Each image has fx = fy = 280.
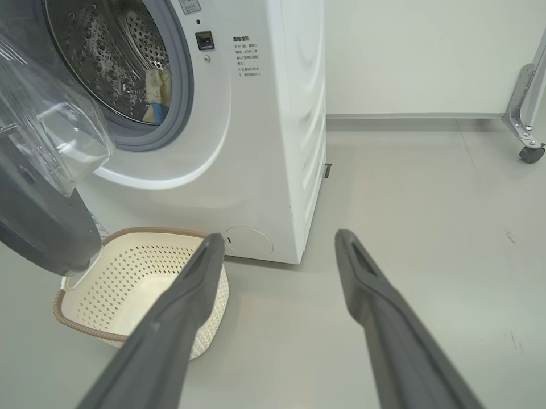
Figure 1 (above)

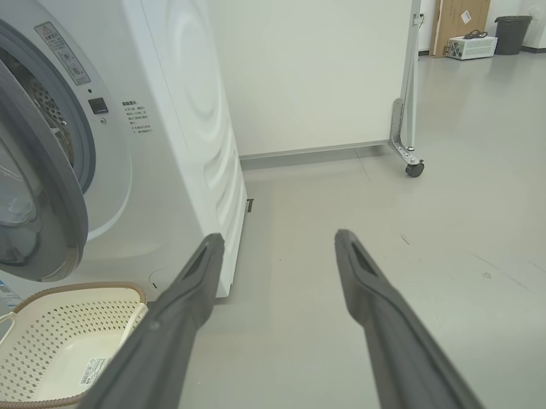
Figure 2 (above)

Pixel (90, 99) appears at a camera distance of 399 mm.
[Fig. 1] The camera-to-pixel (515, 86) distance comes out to 829 mm.
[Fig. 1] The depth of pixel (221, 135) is 443 mm.
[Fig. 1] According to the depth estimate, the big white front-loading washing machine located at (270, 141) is 412 mm from the camera.
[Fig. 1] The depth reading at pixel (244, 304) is 588 mm.
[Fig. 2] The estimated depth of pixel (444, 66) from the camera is 2285 mm.
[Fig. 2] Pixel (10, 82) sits 267 mm from the camera.
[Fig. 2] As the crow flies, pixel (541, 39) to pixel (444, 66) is 1091 mm.
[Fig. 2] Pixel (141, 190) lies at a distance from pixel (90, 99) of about 149 mm.
